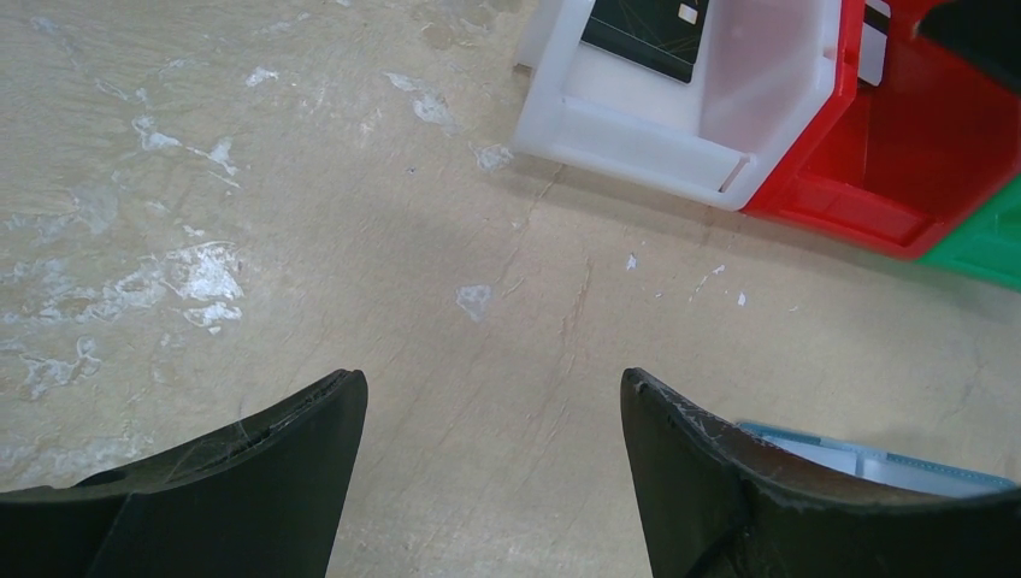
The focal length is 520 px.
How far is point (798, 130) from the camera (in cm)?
22.0
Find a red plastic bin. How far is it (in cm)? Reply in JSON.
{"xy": [906, 153], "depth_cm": 28.8}
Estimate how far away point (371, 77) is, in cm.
23.4
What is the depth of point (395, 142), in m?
0.235
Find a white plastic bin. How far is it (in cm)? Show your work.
Position in the image: (692, 139)
Edge pixels: (525, 105), (821, 105)
Span in the image = 821 - 525 = 296 px
True span: about 12.2 cm
Distance from the camera = focal length * true span / span in the image = 520 * 12.2 / 296 = 21.4 cm
